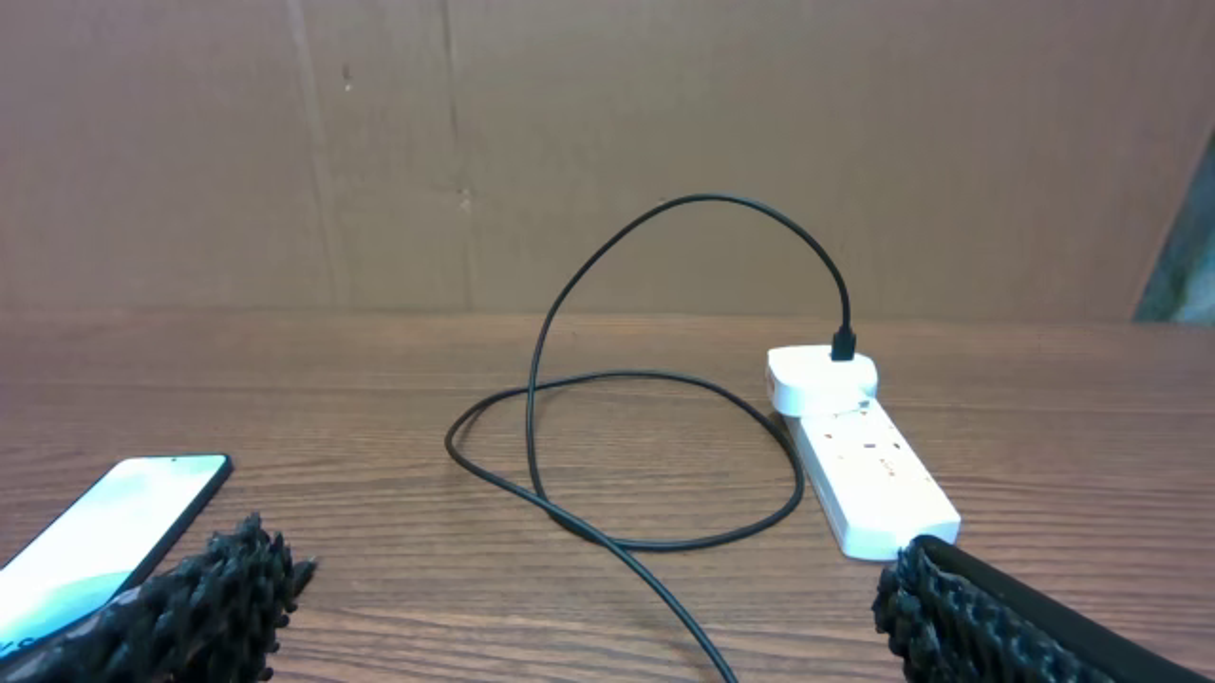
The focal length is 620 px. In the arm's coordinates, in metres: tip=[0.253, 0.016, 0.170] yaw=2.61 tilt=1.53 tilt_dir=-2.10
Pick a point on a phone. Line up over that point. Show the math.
Phone: pixel (95, 553)
Going straight down, the gripper lands: below the image
Offset right in the image ≈ -0.283 m
Offset up in the image ≈ 0.176 m
Image right, in the arm's axes = (cos(yaw), sin(yaw)) = (cos(2.61), sin(2.61)) = (-0.862, 0.507)
Image up, in the arm's axes = (-sin(yaw), cos(yaw)) = (-0.507, -0.862)
Move = offset right · image right + offset up · image up = -0.283 · (-0.862, 0.507) + 0.176 · (-0.507, -0.862) = (0.155, -0.295) m
Goal = tip + move = (0.253, 0.016) + (0.155, -0.295) = (0.408, -0.279) m
Length of the move = √(0.155² + (-0.295)²) = 0.333 m
Already lined up (within 0.02 m)? 0.333 ≥ 0.02, so no
